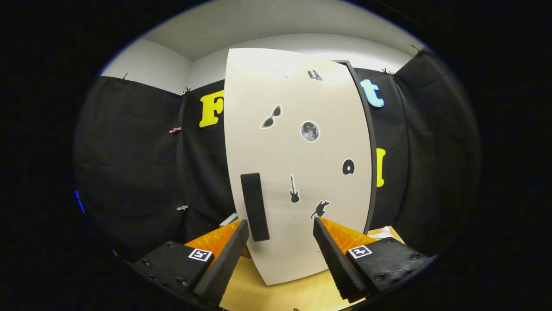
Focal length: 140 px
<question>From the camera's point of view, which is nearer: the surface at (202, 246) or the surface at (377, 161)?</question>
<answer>The surface at (202, 246).</answer>
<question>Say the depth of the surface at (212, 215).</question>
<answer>85.0 centimeters.</answer>
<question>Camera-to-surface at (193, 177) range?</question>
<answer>85.1 centimeters.</answer>
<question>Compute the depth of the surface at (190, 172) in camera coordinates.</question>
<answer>85.8 centimeters.</answer>
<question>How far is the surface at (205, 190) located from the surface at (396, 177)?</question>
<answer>135.0 centimeters.</answer>
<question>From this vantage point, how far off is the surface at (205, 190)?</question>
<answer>85.8 centimeters.</answer>
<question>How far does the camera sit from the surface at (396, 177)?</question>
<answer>75.6 centimeters.</answer>
